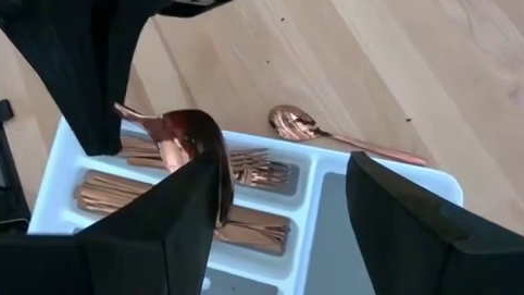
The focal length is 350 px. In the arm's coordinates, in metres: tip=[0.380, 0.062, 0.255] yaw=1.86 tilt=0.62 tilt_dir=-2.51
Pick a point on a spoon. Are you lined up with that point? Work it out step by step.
Spoon: pixel (292, 122)
Going straight down, the gripper lands at: (316, 173)
Offset right in the picture ≈ -0.025 m
Offset up in the picture ≈ 0.053 m
Picture right, in the arm's axes = (cos(yaw), sin(yaw)) = (cos(1.86), sin(1.86)) = (-0.285, 0.958)
Picture up, in the arm's axes = (-sin(yaw), cos(yaw)) = (-0.958, -0.285)
Move = offset right · picture right + offset up · picture up = -0.025 · (-0.285, 0.958) + 0.053 · (-0.958, -0.285) = (-0.044, -0.039) m
Target = tip + move = (0.380, 0.062) + (-0.044, -0.039) = (0.336, 0.023) m
Distance to move = √((-0.044)² + (-0.039)²) = 0.059 m
Lined up (within 0.02 m)? 0.059 ≥ 0.02, so no
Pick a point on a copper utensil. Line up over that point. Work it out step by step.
Copper utensil: pixel (256, 230)
Going straight down, the gripper lands at: (316, 173)
Offset right in the picture ≈ -0.062 m
Offset up in the picture ≈ -0.055 m
Picture right, in the arm's axes = (cos(yaw), sin(yaw)) = (cos(1.86), sin(1.86)) = (-0.285, 0.958)
Picture up, in the arm's axes = (-sin(yaw), cos(yaw)) = (-0.958, -0.285)
Move = offset right · picture right + offset up · picture up = -0.062 · (-0.285, 0.958) + (-0.055) · (-0.958, -0.285) = (0.070, -0.044) m
Target = tip + move = (0.380, 0.062) + (0.070, -0.044) = (0.450, 0.018) m
Distance to move = √(0.070² + (-0.044)²) = 0.083 m
Lined up before moving (within 0.02 m)? 0.083 ≥ 0.02, so no
